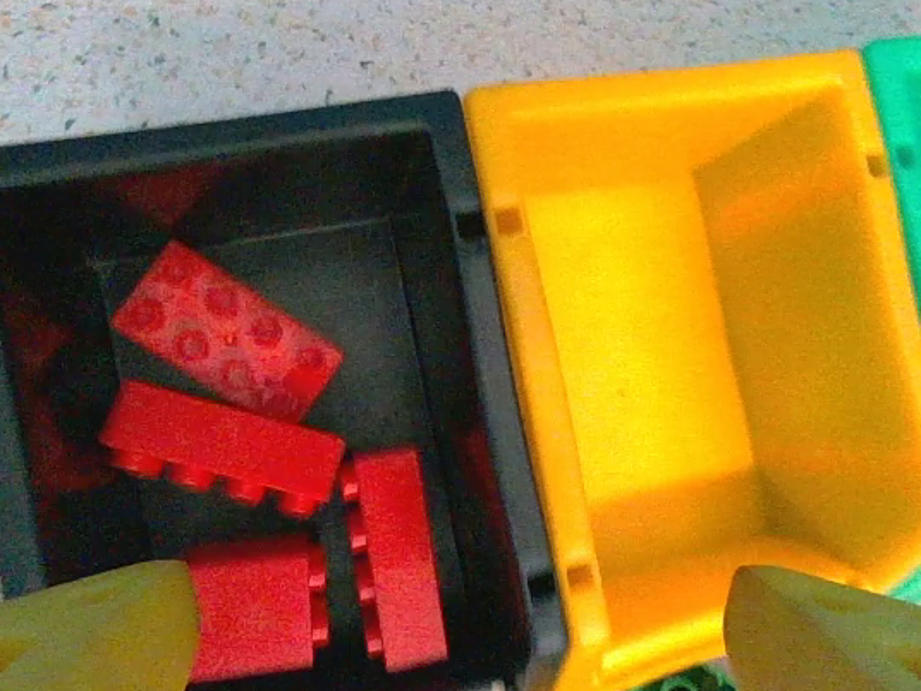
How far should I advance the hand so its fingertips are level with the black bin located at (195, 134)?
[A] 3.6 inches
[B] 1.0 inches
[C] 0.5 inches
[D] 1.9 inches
[A] 3.6 inches
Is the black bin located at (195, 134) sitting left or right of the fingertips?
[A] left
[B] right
[A] left
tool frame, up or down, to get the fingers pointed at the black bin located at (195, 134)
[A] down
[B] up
[B] up
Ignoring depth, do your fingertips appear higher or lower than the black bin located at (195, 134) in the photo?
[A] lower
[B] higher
[A] lower
